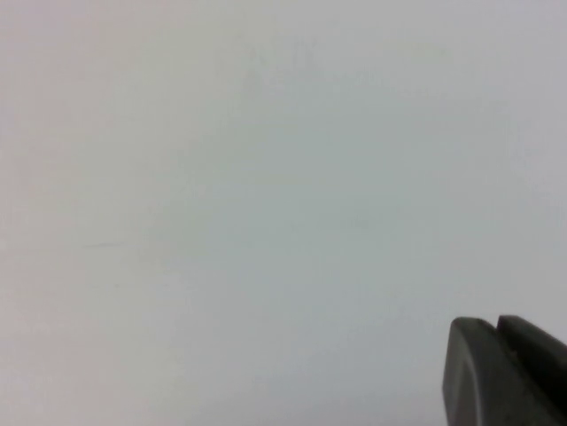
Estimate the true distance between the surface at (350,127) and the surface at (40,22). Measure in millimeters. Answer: Looks like 277 mm.
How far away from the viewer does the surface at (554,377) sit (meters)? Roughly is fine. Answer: It's 0.09 m away.
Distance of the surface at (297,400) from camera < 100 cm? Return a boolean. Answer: true
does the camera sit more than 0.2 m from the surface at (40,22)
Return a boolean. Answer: true
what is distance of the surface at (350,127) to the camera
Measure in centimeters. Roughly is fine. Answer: 46 cm from the camera.
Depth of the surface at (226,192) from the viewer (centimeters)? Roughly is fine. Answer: Its depth is about 48 cm.
